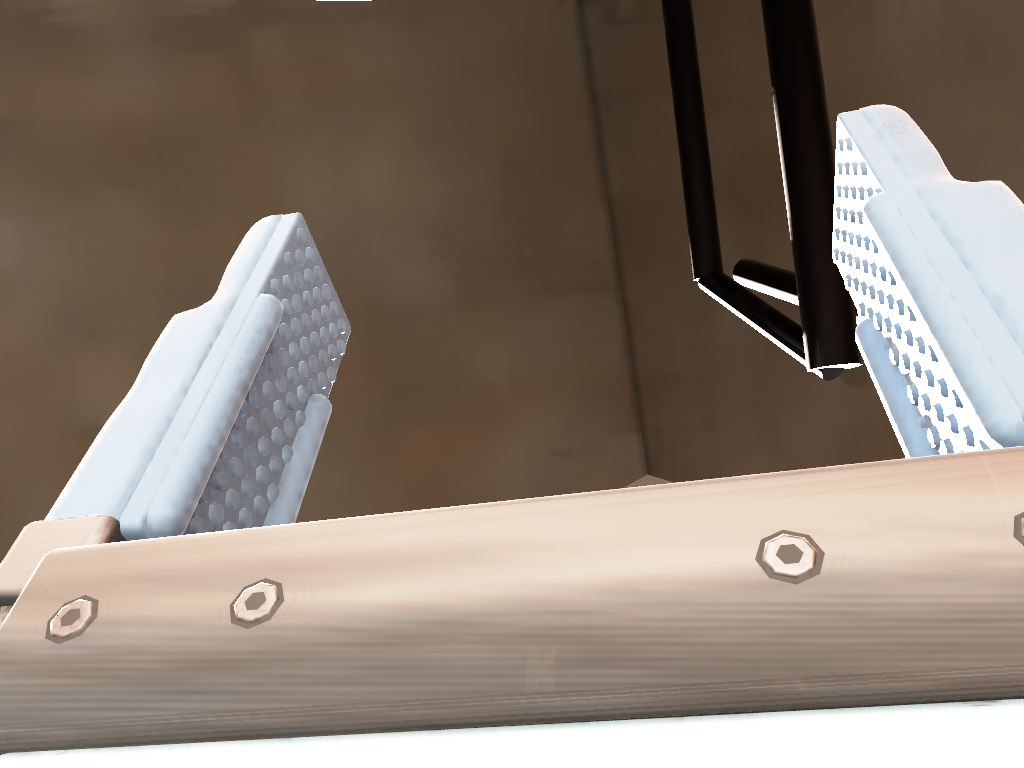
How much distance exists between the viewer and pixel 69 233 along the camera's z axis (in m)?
1.854

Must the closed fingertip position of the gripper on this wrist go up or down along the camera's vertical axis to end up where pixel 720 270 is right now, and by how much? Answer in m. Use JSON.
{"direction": "up", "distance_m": 0.229}

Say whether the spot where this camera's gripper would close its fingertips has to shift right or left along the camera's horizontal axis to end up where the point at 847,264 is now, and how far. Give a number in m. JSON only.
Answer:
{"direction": "right", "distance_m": 0.046}

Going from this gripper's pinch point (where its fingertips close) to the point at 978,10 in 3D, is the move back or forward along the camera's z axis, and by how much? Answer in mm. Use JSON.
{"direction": "forward", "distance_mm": 1584}

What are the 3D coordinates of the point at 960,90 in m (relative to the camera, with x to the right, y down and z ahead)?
(1.006, -0.658, 1.813)

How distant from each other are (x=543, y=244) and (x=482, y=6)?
2.427ft

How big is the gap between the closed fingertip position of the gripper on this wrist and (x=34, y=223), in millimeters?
2008

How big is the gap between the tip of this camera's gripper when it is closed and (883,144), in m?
0.055

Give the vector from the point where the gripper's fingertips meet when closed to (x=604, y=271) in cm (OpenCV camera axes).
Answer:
(31.6, -36.8, 269.9)

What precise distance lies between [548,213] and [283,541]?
266.2 cm

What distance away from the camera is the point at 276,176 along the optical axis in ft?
6.952

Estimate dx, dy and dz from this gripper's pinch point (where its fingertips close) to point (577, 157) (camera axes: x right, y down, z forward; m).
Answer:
(0.209, -0.730, 2.559)

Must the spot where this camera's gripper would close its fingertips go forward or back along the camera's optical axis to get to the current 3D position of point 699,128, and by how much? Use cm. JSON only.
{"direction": "forward", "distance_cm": 169.1}

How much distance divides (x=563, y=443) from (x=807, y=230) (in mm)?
1438

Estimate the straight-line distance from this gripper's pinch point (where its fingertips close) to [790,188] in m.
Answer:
1.572

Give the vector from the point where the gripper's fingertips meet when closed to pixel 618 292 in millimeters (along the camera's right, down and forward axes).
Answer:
(372, -300, 2753)

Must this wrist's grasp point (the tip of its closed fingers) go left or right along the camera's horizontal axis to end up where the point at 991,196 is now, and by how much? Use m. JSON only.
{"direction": "right", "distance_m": 0.052}

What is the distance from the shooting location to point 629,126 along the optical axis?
2.624 metres

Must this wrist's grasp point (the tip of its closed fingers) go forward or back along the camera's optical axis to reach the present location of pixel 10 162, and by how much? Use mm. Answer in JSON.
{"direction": "forward", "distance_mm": 1619}

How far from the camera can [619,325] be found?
2.928 meters
